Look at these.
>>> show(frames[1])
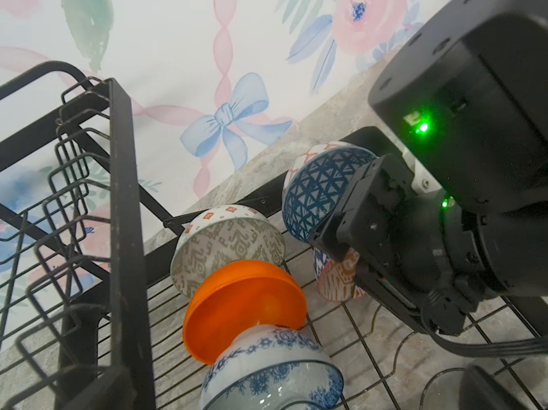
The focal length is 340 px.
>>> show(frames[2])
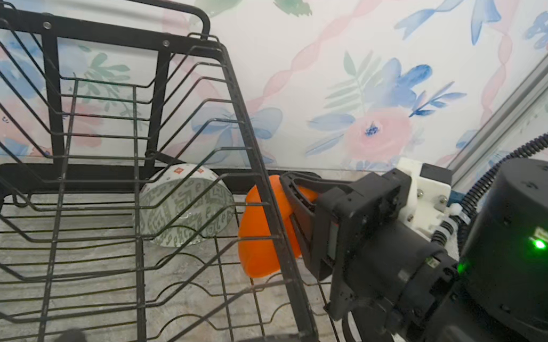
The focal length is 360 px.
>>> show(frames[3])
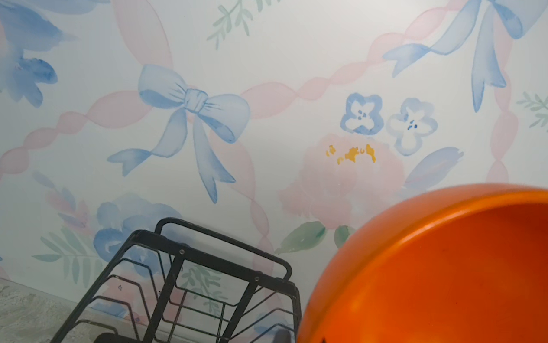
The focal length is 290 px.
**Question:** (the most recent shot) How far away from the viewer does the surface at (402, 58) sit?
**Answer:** Roughly 37.1 cm

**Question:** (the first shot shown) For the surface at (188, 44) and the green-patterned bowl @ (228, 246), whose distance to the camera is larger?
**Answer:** The surface at (188, 44)

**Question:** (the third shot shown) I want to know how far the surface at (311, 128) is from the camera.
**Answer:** Roughly 40.7 cm

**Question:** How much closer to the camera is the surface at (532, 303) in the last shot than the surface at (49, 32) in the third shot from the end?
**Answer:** 24.9 cm

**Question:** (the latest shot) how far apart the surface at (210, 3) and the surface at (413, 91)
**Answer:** Roughly 27.9 cm

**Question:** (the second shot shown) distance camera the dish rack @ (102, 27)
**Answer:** Roughly 29.4 cm

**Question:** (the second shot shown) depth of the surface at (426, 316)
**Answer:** Roughly 20.7 cm

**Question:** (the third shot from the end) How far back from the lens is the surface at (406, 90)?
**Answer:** Roughly 10.6 cm

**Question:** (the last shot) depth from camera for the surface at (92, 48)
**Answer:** Roughly 37.8 cm

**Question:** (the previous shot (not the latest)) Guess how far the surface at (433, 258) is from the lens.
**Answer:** Roughly 22.6 cm

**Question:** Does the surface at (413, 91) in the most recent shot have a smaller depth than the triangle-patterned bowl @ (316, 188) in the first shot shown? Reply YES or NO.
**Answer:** NO

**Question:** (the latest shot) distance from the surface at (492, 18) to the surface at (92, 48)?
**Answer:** Roughly 49.8 cm

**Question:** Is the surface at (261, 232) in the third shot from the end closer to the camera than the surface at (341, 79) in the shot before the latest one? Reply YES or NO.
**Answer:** YES

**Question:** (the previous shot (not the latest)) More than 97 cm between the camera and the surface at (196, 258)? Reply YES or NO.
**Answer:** NO

